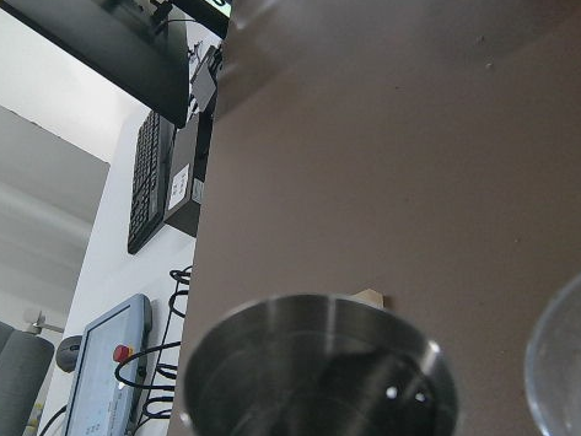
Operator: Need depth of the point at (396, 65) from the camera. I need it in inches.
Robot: 24
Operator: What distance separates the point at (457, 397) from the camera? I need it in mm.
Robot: 197
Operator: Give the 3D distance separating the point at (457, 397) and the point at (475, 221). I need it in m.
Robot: 0.26
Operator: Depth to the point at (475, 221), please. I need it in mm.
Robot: 440
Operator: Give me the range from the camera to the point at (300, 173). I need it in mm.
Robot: 654
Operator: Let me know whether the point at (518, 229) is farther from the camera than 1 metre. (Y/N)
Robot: N.
